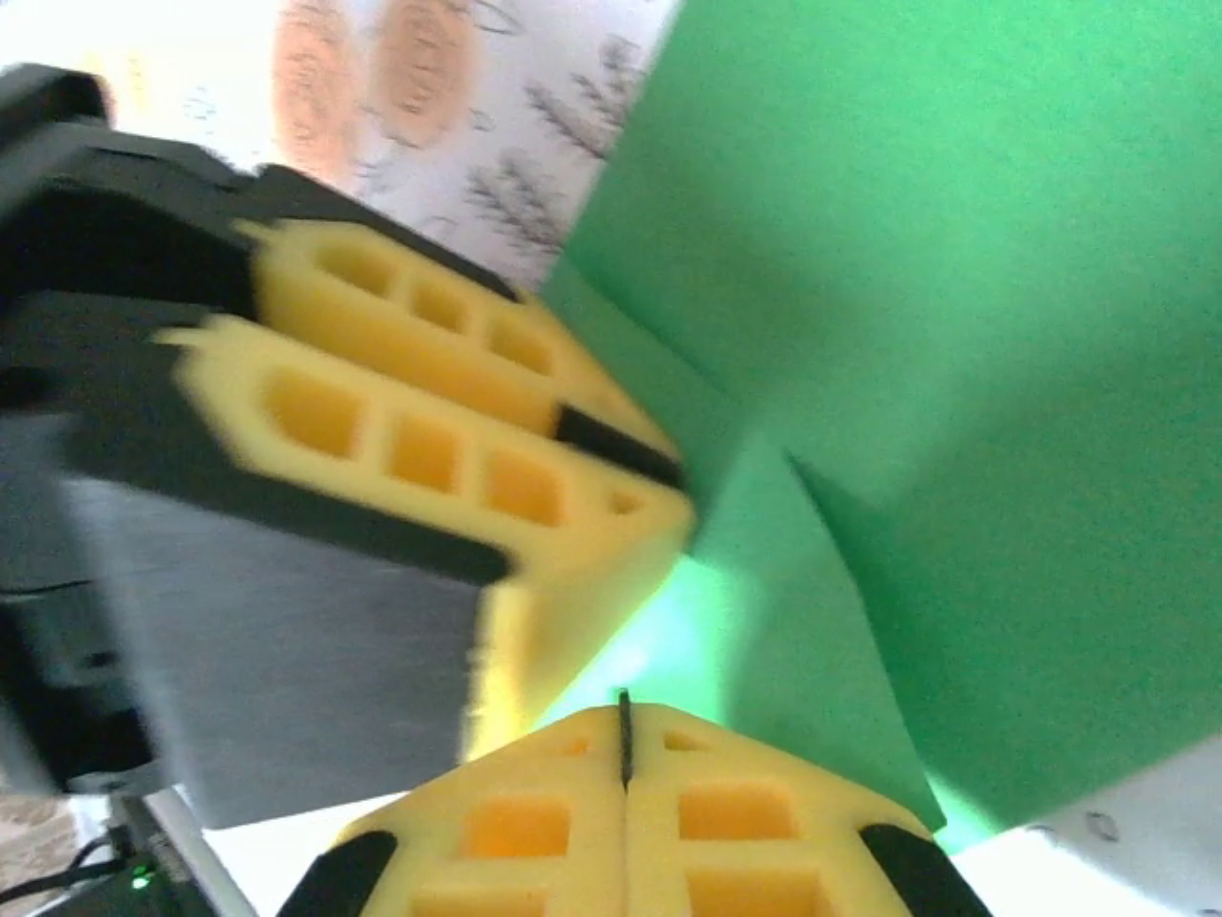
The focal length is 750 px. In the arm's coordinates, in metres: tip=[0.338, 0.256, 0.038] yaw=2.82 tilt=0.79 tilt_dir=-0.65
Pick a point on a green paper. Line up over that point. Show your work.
Green paper: at (753, 640)
Where the gripper would land: (702, 693)
Error right in the picture: about 0.007 m
Error up in the picture: about 0.011 m
Picture right, in the arm's axes = (cos(yaw), sin(yaw)) = (cos(2.82), sin(2.82)) = (-0.949, 0.316)
Picture up, in the arm's axes = (-sin(yaw), cos(yaw)) = (-0.316, -0.949)
Move = error right * picture right + error up * picture up = 0.007 * (-0.949, 0.316) + 0.011 * (-0.316, -0.949) = (-0.010, -0.008) m
Goal = tip + move = (0.338, 0.256) + (-0.010, -0.008) = (0.328, 0.248) m
Length of the move = sqrt((-0.010)^2 + (-0.008)^2) = 0.013 m
Lined up to begin with (within 0.02 m)? 0.013 < 0.02, so yes
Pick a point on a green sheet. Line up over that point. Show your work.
Green sheet: at (923, 228)
Where the gripper would land: (702, 693)
Error right in the picture: about 0.024 m
Error up in the picture: about 0.062 m
Picture right, in the arm's axes = (cos(yaw), sin(yaw)) = (cos(2.82), sin(2.82)) = (-0.949, 0.316)
Picture up, in the arm's axes = (-sin(yaw), cos(yaw)) = (-0.316, -0.949)
Move = error right * picture right + error up * picture up = 0.024 * (-0.949, 0.316) + 0.062 * (-0.316, -0.949) = (-0.042, -0.051) m
Goal = tip + move = (0.338, 0.256) + (-0.042, -0.051) = (0.296, 0.205) m
Length of the move = sqrt((-0.042)^2 + (-0.051)^2) = 0.066 m
Lined up to begin with (within 0.02 m)? 0.066 >= 0.02, so no
